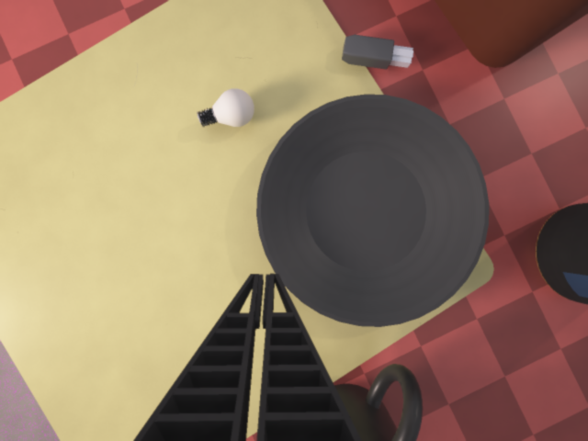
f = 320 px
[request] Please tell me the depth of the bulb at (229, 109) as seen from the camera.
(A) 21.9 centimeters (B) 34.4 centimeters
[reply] (A) 21.9 centimeters
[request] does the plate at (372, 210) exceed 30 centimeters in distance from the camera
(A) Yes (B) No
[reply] (B) No
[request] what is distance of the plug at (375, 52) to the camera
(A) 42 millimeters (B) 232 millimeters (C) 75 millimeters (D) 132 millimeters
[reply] (B) 232 millimeters
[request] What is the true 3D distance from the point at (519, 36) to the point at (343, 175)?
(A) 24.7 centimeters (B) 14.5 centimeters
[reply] (B) 14.5 centimeters
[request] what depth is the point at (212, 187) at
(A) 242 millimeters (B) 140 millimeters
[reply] (A) 242 millimeters
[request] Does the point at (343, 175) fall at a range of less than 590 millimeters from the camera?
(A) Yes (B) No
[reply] (A) Yes
